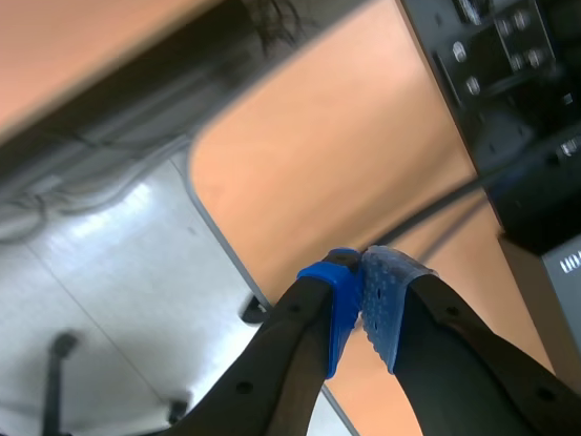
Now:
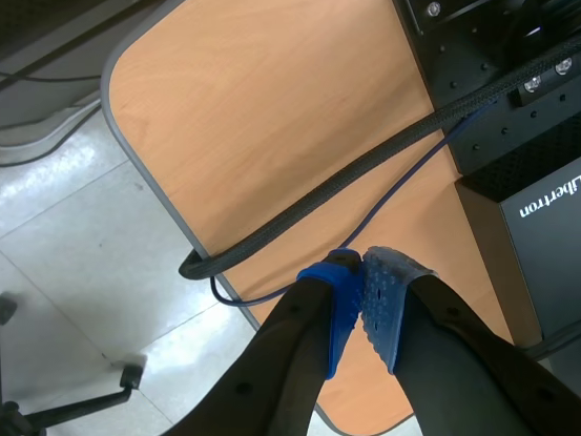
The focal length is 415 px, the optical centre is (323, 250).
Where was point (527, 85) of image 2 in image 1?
[565, 147]
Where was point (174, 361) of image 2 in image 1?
hidden
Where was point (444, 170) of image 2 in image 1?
[487, 226]
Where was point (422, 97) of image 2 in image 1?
[465, 159]
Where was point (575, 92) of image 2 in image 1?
out of view
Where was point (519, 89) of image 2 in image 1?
[556, 151]
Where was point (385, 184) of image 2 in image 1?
[430, 238]
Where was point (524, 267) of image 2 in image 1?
[568, 318]
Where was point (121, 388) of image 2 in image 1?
[167, 423]
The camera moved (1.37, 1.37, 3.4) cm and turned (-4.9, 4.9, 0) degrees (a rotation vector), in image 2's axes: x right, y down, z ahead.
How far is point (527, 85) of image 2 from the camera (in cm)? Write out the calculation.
Match in image 1: (565, 147)
Lens distortion: small
Corrected for the turn = (565, 147) rotated by (4.9, -4.9, 0) degrees = (525, 114)
Shift in y = 114 − 85 = 29 px
Pixels from centre = 114 − 250 = -136 px
Depth = (focal length × move down − pixels from centre × move ahead) / shift = (415 × 1.37 − (-136) × 3.4) / 29 = (568.55 − (-462.4)) / 29 = 1030.95 / 29 = 35.6 cm
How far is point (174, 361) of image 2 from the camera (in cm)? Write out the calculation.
Match in image 1: hidden, so can't triangulate
Estimated depth ≈ 118.4 cm
